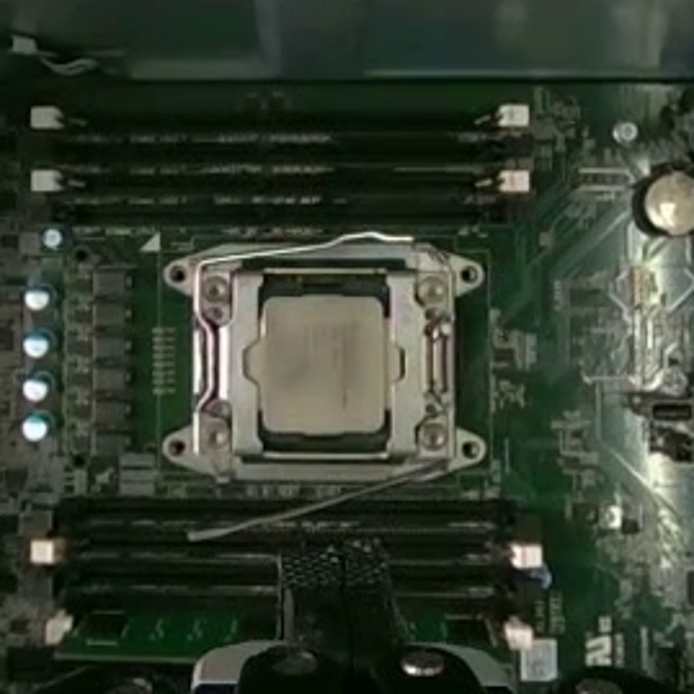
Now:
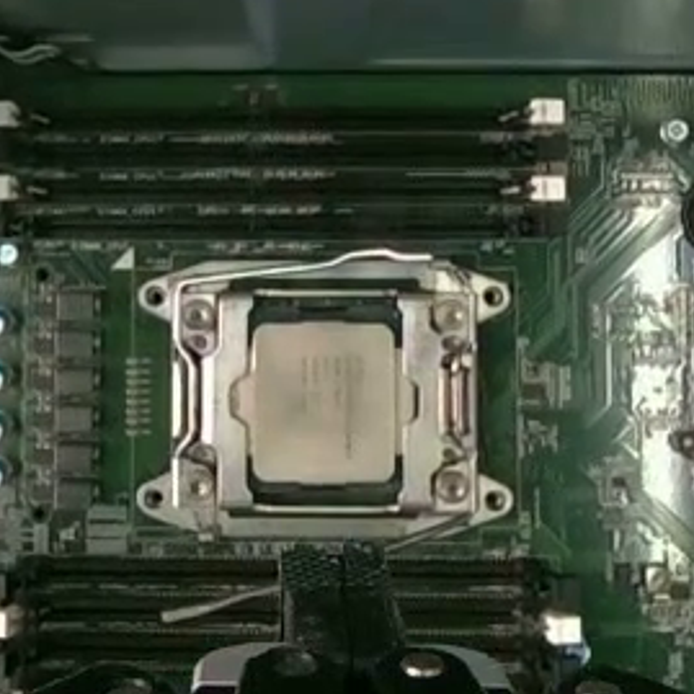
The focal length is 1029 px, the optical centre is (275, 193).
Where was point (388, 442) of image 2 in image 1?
[378, 398]
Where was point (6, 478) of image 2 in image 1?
[51, 429]
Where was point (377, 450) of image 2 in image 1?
[369, 405]
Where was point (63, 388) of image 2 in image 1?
[99, 352]
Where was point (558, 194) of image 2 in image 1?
[524, 186]
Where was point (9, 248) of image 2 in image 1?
[53, 233]
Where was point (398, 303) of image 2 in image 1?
[387, 279]
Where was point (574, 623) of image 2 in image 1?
[536, 550]
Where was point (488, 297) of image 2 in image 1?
[465, 275]
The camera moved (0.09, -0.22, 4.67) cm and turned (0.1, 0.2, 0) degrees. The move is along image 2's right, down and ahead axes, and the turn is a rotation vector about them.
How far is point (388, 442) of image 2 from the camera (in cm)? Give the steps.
In image 1: (378, 398)
Lens distortion: small
Corrected for the turn = (378, 398) rotated by (-0.1, -0.2, 0) degrees = (374, 400)
Parallax in y = 400 - 442 = -42 px
Pixels from centre = 400 - 193 = 207 px
Depth = (focal length * move down - pixels from centre * move ahead) / parallax = (1029 * (-0.22) - 207 * 4.67) / (-42) = (-226.38 - 966.69) / (-42) = -1193.07 / (-42) = 28.4 cm
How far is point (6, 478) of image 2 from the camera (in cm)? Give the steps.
In image 1: (51, 429)
Lens distortion: small
Corrected for the turn = (51, 429) rotated by (-0.1, -0.2, 0) degrees = (47, 431)
Parallax in y = 431 - 478 = -47 px
Pixels from centre = 431 - 193 = 238 px
Depth = (focal length * move down - pixels from centre * move ahead) / parallax = (1029 * (-0.22) - 238 * 4.67) / (-47) = (-226.38 - 1111.46) / (-47) = -1337.84 / (-47) = 28.5 cm
